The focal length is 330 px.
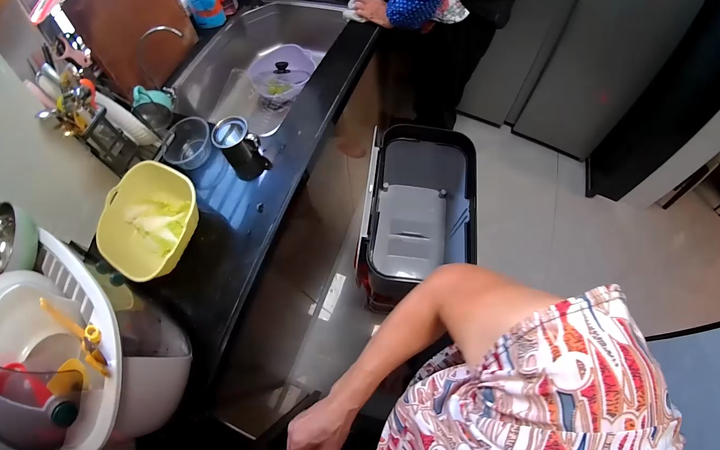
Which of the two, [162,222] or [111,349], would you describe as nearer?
[111,349]

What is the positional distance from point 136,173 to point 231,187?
1.025 metres

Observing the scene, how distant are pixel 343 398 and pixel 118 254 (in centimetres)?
49.9

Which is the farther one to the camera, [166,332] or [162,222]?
[162,222]

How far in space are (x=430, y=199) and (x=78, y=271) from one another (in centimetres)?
80.6

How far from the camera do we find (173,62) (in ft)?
2.376

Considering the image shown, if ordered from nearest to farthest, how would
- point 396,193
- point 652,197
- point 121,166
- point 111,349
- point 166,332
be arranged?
1. point 111,349
2. point 166,332
3. point 121,166
4. point 396,193
5. point 652,197

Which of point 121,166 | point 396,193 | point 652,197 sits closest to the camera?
point 121,166

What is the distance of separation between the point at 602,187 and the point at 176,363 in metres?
1.878

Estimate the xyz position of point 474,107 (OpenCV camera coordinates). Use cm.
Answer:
(58.8, -59.2, 154.9)

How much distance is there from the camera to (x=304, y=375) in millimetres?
1230

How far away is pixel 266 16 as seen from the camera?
93.4 centimetres

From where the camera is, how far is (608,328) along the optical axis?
0.140 metres

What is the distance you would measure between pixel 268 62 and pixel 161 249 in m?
0.699

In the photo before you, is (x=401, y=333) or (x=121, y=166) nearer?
(x=401, y=333)

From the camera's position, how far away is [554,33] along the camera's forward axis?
94.4cm

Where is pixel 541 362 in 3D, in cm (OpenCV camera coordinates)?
(9.9, 7.7, 15.2)

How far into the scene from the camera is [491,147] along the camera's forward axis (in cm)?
156.8

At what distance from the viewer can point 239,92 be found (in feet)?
3.040

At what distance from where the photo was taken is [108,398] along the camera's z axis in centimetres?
25.1

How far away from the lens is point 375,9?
29.41 inches

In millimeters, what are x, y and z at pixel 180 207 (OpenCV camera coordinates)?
(-354, -30, 590)

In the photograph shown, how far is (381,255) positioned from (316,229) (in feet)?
1.598
